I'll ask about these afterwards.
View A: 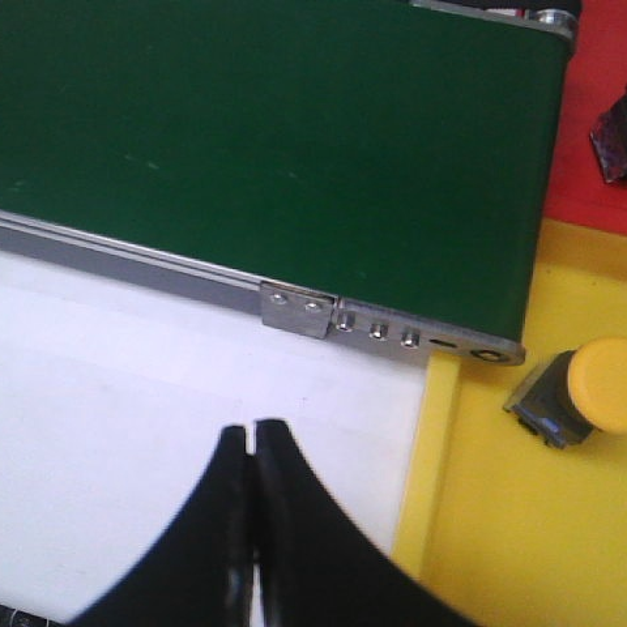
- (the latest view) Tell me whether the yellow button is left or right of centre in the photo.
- Right.
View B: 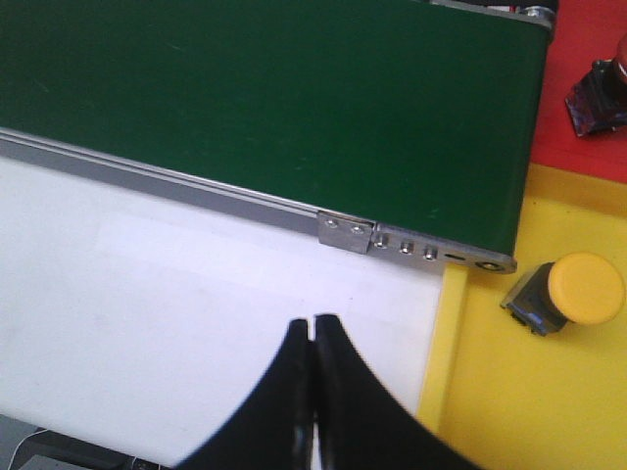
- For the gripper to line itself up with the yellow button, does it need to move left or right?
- Right.
